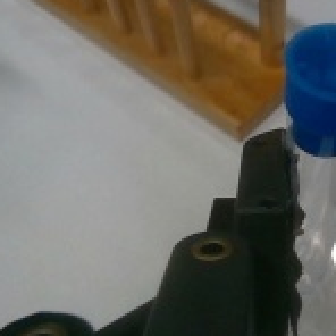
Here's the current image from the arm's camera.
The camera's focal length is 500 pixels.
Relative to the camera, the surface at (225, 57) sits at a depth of 286 millimetres.
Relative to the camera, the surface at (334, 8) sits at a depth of 320 millimetres.
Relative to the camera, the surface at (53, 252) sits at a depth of 252 millimetres.
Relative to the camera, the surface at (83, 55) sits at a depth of 328 millimetres.
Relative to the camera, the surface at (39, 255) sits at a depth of 252 millimetres.
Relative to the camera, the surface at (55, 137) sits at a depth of 293 millimetres.
